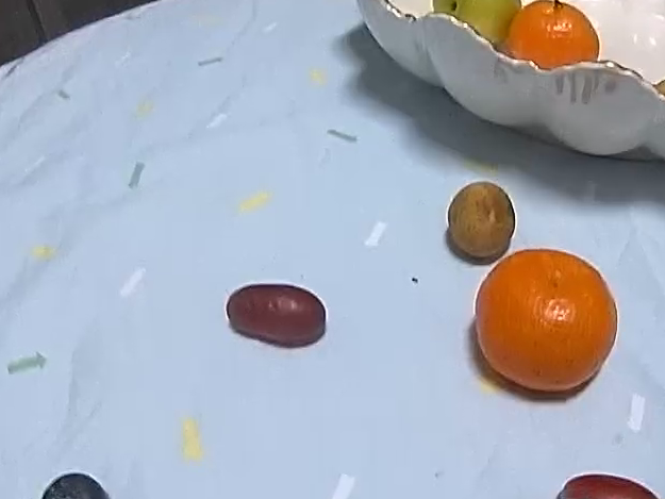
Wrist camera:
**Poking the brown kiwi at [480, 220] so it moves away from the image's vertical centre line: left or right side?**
left

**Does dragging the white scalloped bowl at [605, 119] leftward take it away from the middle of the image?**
no

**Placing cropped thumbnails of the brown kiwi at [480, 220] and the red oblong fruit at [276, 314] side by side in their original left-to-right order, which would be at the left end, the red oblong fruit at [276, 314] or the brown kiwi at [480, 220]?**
the red oblong fruit

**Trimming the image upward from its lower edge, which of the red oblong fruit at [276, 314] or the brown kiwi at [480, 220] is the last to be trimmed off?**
the brown kiwi

